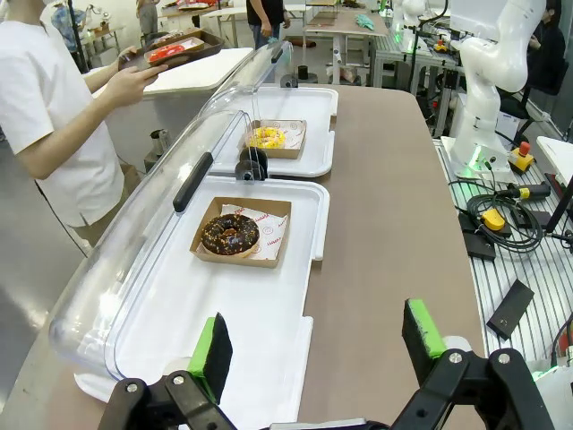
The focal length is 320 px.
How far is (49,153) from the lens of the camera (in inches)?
18.67

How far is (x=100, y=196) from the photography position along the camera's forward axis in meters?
0.678

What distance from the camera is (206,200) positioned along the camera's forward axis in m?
0.600

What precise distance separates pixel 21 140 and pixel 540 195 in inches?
51.20

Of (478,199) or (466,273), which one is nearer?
(466,273)

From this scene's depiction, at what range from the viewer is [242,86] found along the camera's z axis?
56.0cm

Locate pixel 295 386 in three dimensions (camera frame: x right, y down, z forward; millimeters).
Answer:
(12, 192, 339)

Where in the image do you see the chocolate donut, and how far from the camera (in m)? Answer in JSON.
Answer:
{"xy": [231, 234], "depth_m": 0.513}

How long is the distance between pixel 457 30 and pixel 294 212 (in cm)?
230.6

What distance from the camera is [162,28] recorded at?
3788 millimetres

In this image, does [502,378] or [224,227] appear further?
[224,227]

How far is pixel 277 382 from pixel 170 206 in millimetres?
243

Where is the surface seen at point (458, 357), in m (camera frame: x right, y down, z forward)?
(0.053, 0.042, 0.084)

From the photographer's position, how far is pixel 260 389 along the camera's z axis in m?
0.358

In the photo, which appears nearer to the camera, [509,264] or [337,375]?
[337,375]

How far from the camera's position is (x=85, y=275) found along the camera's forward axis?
29.1cm

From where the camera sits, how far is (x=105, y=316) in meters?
0.263

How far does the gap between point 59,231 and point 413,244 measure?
85.33 inches
